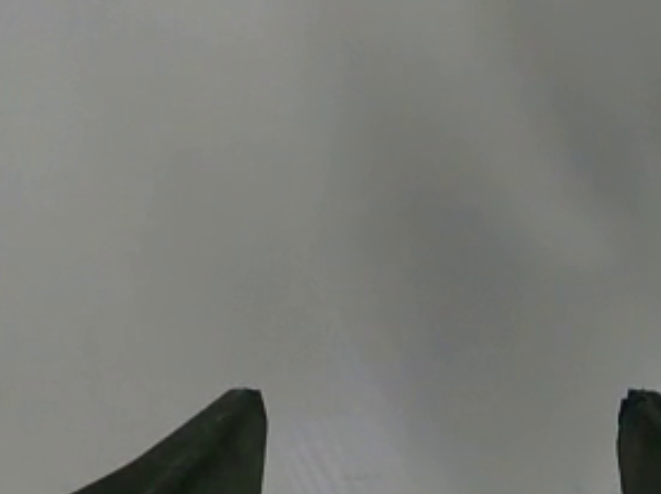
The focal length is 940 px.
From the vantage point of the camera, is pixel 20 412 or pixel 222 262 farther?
pixel 20 412

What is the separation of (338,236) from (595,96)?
9.5cm

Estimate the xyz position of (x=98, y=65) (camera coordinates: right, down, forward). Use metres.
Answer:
(-0.080, -0.063, 0.343)

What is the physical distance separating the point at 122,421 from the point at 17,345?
0.049 m

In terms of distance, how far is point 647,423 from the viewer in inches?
4.94

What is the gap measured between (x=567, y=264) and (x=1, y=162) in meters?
0.207

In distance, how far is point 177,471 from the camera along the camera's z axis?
10.9cm

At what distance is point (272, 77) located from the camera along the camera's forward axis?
321 millimetres

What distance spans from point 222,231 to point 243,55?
60mm

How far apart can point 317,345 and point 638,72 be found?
0.451ft

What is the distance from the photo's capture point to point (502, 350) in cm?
29.9

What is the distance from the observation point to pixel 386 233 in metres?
0.310

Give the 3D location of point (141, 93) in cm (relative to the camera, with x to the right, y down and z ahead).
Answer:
(-6.4, -5.3, 33.7)

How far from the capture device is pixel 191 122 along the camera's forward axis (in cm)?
33.2

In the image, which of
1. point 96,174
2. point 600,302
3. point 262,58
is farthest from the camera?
point 96,174

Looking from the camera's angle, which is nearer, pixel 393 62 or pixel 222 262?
pixel 393 62

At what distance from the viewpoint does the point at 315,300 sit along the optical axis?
0.319m

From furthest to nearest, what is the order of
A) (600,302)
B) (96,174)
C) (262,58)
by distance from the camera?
(96,174) > (262,58) > (600,302)

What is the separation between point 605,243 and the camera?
11.28 inches

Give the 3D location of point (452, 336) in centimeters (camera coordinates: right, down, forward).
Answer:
(4.0, 2.9, 30.4)

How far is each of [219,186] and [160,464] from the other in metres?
0.222

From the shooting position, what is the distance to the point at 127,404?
344 mm
